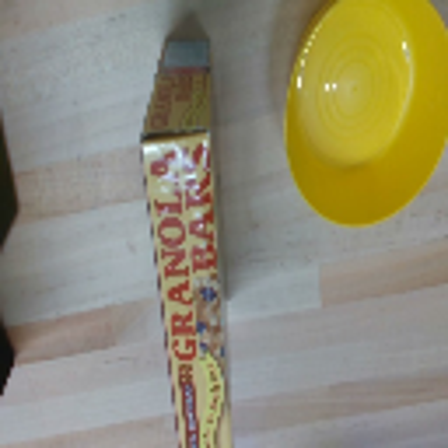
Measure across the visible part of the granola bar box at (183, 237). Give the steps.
Actual size ~ 2.7 cm
Edge pixels: (154, 239), (214, 236)
Apparent size = sqrt((214 - 154)**2 + (239 - 236)**2) = 60 px
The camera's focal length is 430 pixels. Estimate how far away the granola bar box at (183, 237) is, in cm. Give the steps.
Distance from the camera = focal length * actual size / apparent size = 430 * 2.7 / 60 = 19.4 cm
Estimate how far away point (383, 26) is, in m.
0.303
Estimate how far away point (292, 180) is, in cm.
34.1
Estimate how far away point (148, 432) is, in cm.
44.6
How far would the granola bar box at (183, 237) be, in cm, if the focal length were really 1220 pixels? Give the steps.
Distance from the camera = focal length * actual size / apparent size = 1220 * 2.7 / 60 = 54.9 cm
